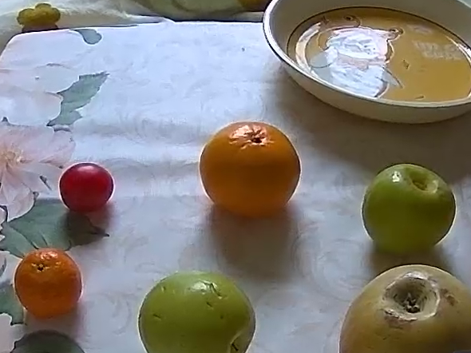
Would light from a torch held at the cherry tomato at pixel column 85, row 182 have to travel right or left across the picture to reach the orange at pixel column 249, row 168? right
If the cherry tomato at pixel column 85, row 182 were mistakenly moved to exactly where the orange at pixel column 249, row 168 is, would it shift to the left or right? right
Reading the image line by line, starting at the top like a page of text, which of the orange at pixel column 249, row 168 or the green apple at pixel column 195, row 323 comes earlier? the orange
